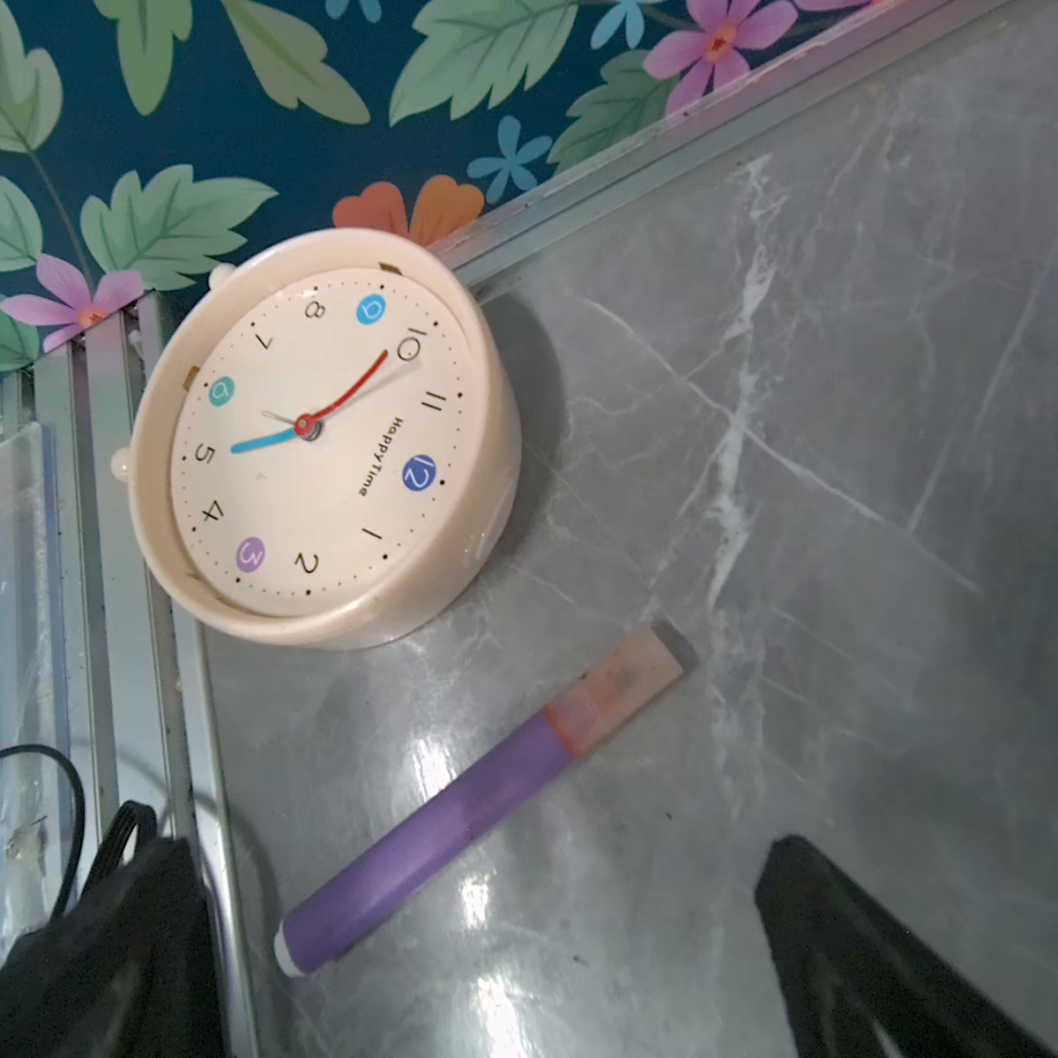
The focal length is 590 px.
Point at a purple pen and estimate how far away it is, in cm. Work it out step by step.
Position in the image: (474, 805)
Opposite edges: (280, 965), (681, 635)
Size in the image = sqrt((681 - 280)**2 + (965 - 635)**2) = 519 px
Real size ~ 14.7 cm
Depth = focal length * real size / size in the image = 590 * 14.7 / 519 = 16.7 cm
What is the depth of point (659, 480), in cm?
17.9
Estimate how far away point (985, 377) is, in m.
0.16
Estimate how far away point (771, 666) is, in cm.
15.7
